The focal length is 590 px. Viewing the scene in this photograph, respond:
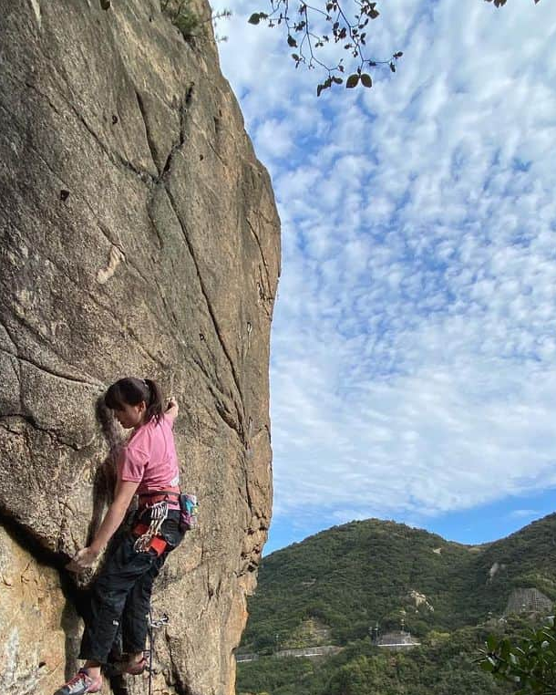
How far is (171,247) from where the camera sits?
19.5 ft

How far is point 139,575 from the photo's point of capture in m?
4.49

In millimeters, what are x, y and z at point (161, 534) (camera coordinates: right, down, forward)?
(-929, 1513, 4589)

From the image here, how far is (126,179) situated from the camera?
5.34 m

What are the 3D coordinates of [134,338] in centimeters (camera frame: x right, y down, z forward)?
(-121, -5, 504)

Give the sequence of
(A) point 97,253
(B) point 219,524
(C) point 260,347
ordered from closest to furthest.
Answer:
(A) point 97,253 < (B) point 219,524 < (C) point 260,347

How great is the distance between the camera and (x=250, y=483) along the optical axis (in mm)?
8019

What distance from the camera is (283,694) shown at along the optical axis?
51427 millimetres

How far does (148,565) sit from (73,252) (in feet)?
8.11

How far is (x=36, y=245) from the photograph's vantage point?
417 cm

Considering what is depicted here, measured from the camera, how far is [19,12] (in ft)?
14.5

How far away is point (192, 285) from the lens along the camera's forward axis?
20.8 feet

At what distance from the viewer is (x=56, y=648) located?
4.06 metres

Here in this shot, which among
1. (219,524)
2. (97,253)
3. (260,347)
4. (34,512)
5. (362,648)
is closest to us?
(34,512)

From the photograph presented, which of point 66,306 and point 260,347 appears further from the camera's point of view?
point 260,347

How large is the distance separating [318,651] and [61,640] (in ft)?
234

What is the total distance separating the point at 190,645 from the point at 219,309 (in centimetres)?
366

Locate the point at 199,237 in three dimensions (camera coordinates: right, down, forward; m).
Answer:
(-0.86, -1.17, 6.64)

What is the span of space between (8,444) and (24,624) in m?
1.22

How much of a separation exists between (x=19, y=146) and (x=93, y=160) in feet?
2.54

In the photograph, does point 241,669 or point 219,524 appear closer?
point 219,524

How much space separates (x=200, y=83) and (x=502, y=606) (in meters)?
59.2

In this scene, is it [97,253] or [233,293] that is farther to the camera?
[233,293]
